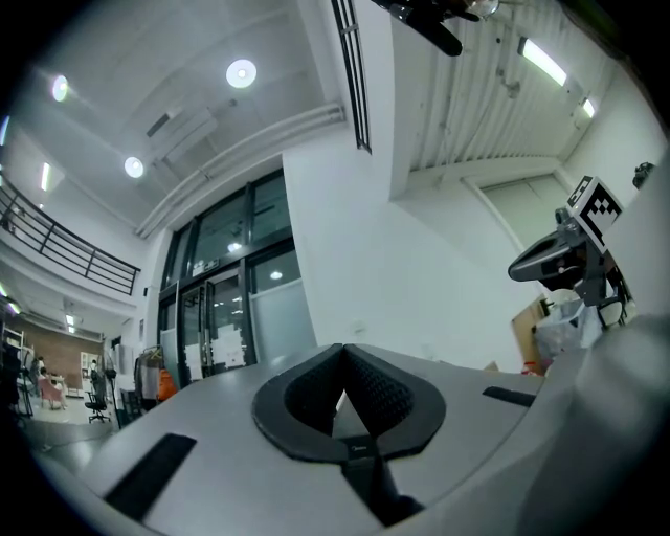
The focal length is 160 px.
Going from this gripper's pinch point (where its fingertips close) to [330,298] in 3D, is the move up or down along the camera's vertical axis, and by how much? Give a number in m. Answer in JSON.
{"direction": "down", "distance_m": 0.228}

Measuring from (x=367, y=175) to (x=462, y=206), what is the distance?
1208 millimetres

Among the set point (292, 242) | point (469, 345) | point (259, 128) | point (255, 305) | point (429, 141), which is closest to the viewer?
point (469, 345)

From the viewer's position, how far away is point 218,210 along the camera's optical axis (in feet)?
9.507

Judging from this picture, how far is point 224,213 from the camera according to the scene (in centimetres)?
279.9

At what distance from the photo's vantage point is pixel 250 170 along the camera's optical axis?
2580 millimetres

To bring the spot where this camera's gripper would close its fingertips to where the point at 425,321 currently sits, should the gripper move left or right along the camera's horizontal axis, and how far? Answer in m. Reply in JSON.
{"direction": "right", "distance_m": 0.699}

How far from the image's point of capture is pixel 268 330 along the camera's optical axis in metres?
1.688

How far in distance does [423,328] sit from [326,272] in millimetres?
971

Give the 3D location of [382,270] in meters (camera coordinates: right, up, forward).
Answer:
(0.392, -0.033, 1.376)

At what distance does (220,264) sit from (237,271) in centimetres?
36.2

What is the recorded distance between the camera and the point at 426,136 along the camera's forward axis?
1.227m

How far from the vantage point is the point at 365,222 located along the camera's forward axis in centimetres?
158.9

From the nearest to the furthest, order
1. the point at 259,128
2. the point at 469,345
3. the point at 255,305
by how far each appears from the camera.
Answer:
the point at 469,345
the point at 255,305
the point at 259,128

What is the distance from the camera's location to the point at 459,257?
1283 millimetres

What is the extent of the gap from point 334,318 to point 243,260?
5.213 ft

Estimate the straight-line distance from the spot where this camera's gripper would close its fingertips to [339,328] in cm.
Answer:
123.7

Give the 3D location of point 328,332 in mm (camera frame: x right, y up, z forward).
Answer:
(-88, -549, 1260)

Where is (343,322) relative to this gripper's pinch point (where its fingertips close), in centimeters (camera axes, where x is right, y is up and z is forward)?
(3.6, -41.5, 116.0)

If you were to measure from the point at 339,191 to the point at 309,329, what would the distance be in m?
1.648

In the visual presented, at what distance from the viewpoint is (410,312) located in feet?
3.948

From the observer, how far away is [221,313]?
72.63 inches

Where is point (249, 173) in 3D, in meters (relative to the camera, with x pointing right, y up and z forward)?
(-1.773, 1.872, 2.627)

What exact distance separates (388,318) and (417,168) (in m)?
1.726

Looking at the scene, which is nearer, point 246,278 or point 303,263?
point 303,263

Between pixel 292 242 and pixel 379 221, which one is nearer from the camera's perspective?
pixel 379 221

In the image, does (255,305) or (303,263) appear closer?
(303,263)
